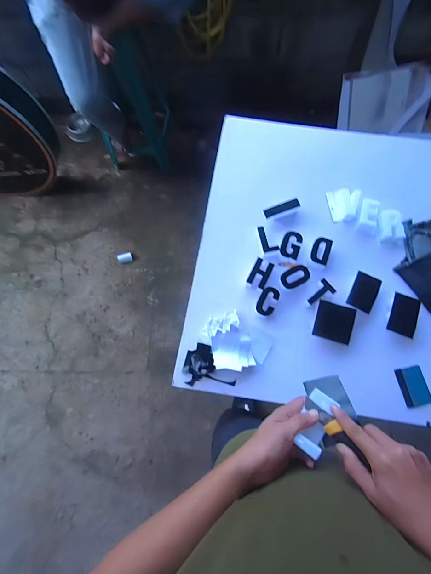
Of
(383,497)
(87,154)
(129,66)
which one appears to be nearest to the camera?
(383,497)

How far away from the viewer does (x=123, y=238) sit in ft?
5.467

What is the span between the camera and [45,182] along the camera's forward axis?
1.658 metres

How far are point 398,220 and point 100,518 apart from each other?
1.701 m

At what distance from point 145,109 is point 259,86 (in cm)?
67.6

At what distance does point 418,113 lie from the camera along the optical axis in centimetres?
159.5

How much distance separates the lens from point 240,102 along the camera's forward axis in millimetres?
1691

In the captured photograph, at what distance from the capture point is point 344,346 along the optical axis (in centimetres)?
72.0

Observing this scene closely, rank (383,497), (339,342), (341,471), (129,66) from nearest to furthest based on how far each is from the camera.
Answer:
1. (383,497)
2. (341,471)
3. (339,342)
4. (129,66)

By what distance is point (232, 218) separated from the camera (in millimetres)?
826

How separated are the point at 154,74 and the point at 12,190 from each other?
3.506 feet

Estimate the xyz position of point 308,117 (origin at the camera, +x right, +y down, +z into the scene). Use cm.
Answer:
(59.0, -106.4, 171.5)

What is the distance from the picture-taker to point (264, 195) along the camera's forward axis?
861 millimetres

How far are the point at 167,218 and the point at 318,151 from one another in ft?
3.181

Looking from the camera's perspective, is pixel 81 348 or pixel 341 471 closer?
pixel 341 471

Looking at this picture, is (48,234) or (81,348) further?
(48,234)

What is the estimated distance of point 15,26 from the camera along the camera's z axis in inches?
59.92

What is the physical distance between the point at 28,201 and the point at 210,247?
152.0cm

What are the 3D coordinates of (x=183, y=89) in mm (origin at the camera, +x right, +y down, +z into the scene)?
(-171, -1107, 1585)

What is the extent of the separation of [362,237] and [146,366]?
1.172 meters

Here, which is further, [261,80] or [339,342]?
[261,80]

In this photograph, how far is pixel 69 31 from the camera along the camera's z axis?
42.96 inches

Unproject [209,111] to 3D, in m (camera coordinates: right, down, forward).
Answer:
(-0.031, -1.056, 1.692)
